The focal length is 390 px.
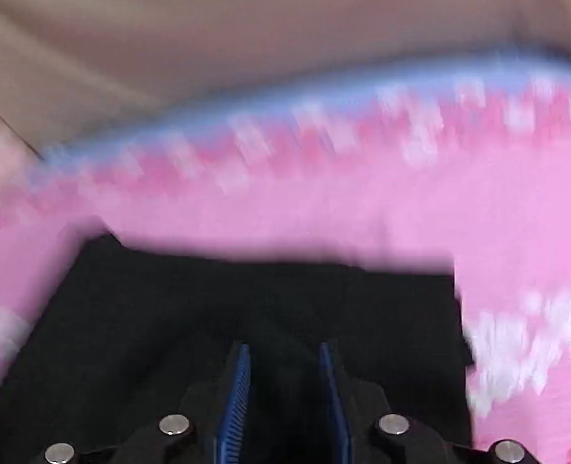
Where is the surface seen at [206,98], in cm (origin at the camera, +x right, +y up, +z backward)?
(-11.8, 20.1, -54.4)

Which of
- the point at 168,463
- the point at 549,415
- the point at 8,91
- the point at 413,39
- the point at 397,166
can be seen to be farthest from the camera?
the point at 8,91

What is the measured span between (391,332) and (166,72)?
481 mm

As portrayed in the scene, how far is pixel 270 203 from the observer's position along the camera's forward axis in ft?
1.128

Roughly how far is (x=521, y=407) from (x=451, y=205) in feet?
0.543

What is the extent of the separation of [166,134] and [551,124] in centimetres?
50.9

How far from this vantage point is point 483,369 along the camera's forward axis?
180 mm

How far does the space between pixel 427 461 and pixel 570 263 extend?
218 millimetres

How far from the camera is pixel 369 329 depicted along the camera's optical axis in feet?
0.594

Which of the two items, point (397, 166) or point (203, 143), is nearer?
point (397, 166)

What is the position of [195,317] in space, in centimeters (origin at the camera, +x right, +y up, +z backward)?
(-5.1, -4.8, -20.9)

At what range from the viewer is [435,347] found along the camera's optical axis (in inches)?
6.53

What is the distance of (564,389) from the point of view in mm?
151

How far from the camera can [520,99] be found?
0.356 m

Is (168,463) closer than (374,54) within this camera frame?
Yes

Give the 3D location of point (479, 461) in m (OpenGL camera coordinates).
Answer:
(0.043, -0.050, -0.066)

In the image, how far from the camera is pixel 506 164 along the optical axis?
0.294m

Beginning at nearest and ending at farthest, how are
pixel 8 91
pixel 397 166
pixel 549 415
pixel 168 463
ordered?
1. pixel 168 463
2. pixel 549 415
3. pixel 397 166
4. pixel 8 91

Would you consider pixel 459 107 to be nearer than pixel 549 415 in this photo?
No

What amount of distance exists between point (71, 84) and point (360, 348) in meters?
0.615

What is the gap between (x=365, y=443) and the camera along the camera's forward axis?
73mm

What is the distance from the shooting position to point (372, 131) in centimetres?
38.6

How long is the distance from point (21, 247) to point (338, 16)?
504 millimetres
